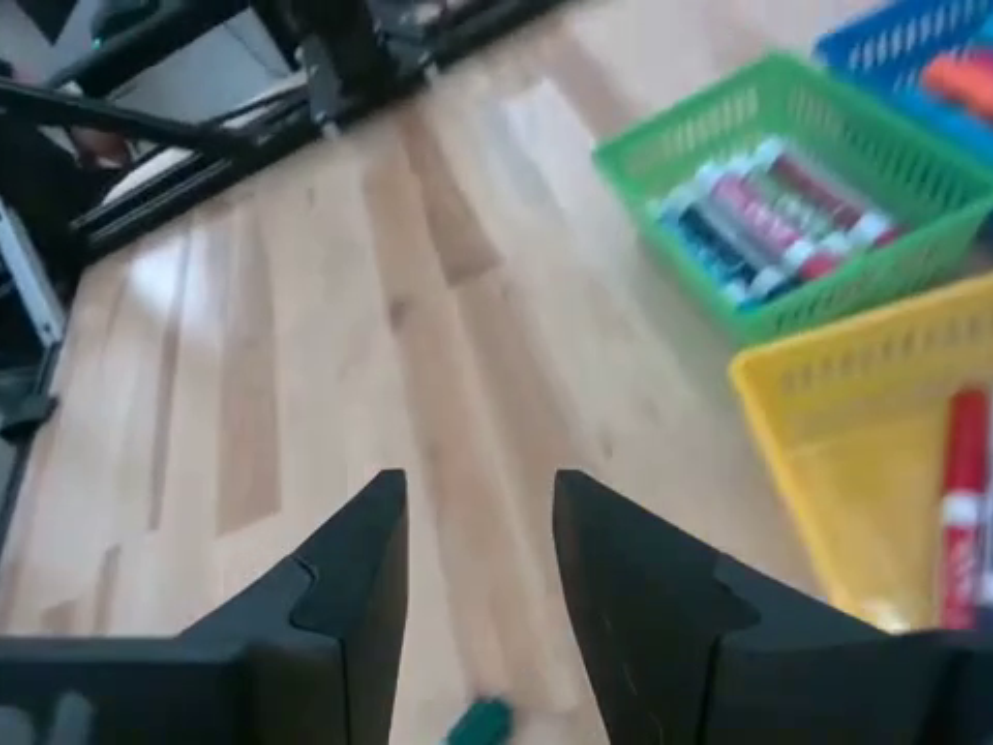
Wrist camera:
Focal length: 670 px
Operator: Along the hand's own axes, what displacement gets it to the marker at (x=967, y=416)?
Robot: right by 19.6 cm, down by 4.6 cm and forward by 13.3 cm
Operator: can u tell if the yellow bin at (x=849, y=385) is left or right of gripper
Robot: right
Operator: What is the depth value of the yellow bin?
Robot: approx. 25.7 cm
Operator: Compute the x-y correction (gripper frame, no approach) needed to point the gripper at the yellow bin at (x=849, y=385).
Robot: right by 15.6 cm and down by 3.8 cm
